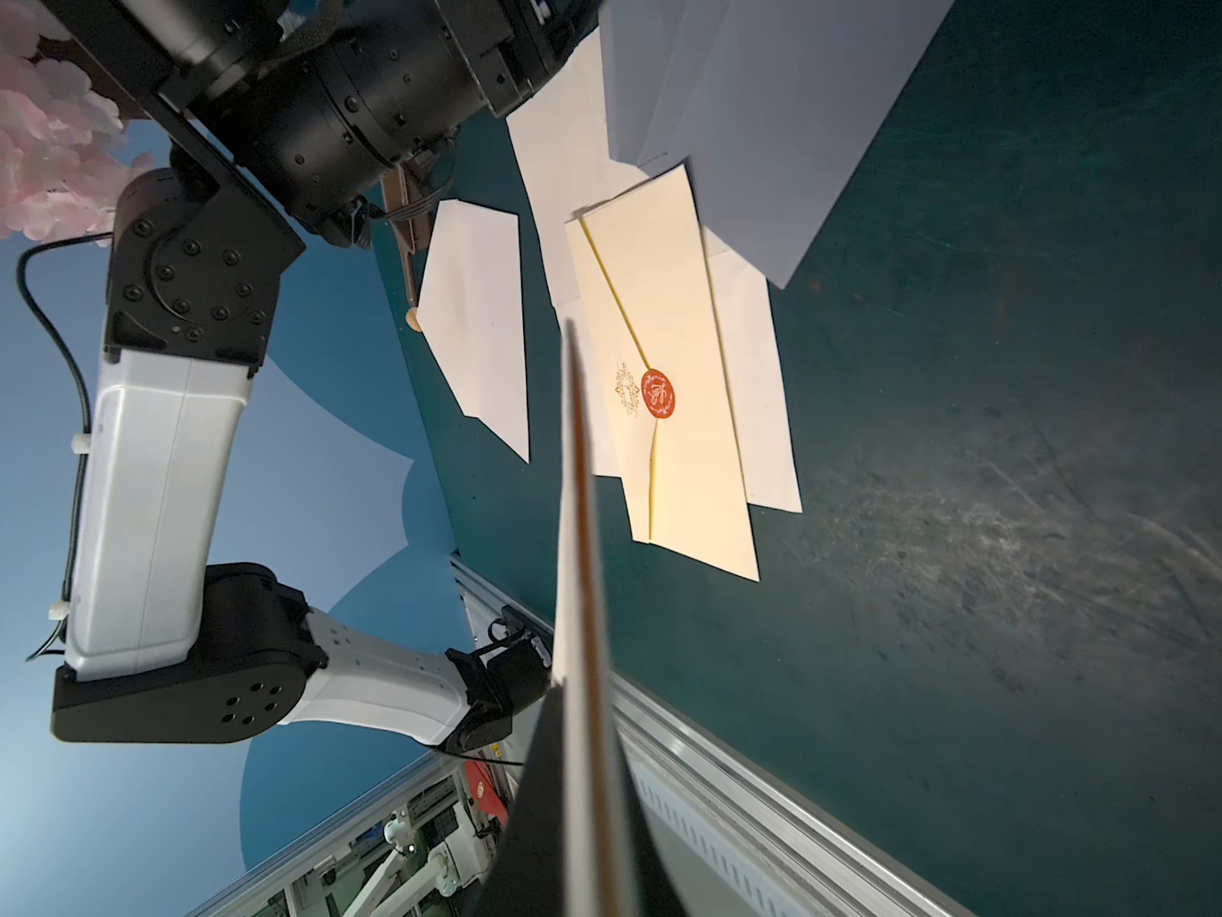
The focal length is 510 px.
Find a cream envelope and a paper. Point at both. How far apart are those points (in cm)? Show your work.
Cream envelope: at (657, 374), depth ≈ 31.7 cm
Paper: at (469, 313), depth ≈ 52.3 cm
Offset in the image plane ≈ 17.3 cm
Depth offset = 52.3 − 31.7 = 20.6 cm
Total distance = √(offset in the image plane² + depth offset²) = √(17.3² + 20.6²) = 26.9 cm
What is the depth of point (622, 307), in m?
0.33
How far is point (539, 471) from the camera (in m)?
0.50
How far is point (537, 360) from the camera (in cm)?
44.2
